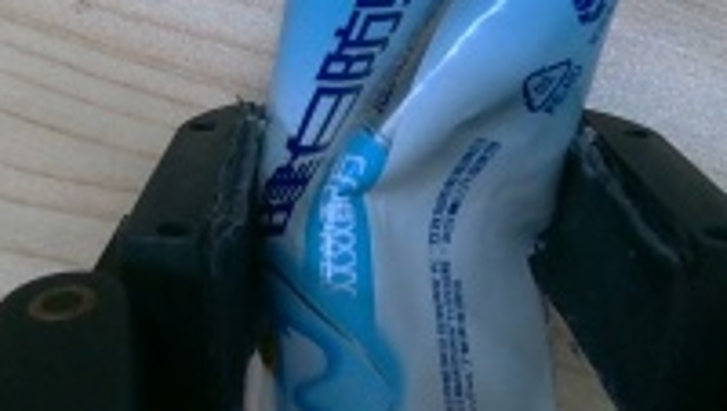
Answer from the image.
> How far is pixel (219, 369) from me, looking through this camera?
Maybe 2.8 inches.
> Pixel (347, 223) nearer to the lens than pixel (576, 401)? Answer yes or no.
yes
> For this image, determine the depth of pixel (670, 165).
Around 3.2 inches.
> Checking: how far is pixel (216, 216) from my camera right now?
Approximately 2.8 inches.
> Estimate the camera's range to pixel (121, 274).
Approximately 2.7 inches.
